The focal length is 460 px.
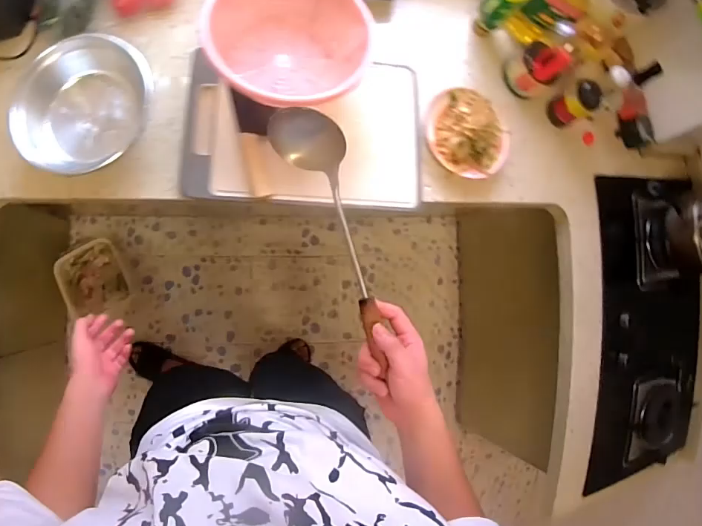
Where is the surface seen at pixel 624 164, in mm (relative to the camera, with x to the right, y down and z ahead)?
(704, -209, 995)

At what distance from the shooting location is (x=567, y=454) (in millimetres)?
912

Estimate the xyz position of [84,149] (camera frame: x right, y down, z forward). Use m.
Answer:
(-0.471, -0.195, 0.699)

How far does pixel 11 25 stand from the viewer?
66.5 cm

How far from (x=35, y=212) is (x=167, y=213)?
0.468 meters

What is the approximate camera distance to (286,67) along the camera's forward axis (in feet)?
2.621

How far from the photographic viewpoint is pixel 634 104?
92.5 cm

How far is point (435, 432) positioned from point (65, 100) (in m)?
0.813

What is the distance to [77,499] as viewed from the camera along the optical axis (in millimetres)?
409

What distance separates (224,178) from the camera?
74.7 cm

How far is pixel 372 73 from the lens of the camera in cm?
85.6

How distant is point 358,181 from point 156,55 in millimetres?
466

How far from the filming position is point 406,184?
2.713ft

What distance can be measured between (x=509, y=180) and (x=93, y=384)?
83.9 cm

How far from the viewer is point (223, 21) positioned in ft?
2.481

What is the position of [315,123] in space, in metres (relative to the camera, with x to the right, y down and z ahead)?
(-0.037, -0.153, 0.488)
